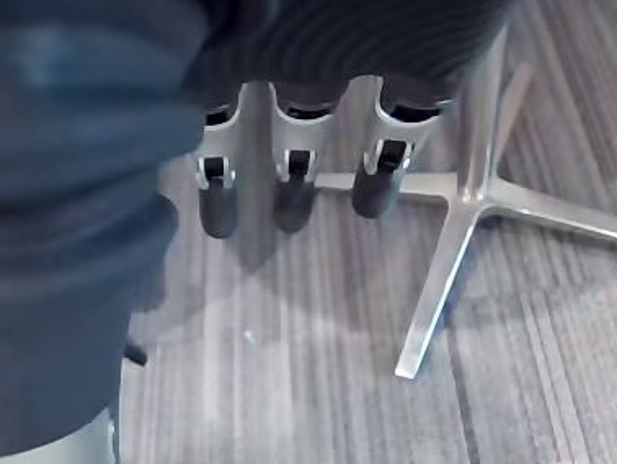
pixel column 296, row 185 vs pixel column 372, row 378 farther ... Pixel column 372, row 378.
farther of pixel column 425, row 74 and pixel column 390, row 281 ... Pixel column 390, row 281.
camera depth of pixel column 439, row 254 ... 24 inches.
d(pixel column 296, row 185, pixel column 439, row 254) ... 18 inches.
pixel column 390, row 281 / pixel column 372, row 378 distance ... 5 inches.
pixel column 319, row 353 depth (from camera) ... 25 inches.
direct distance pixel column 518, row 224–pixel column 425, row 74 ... 26 inches.
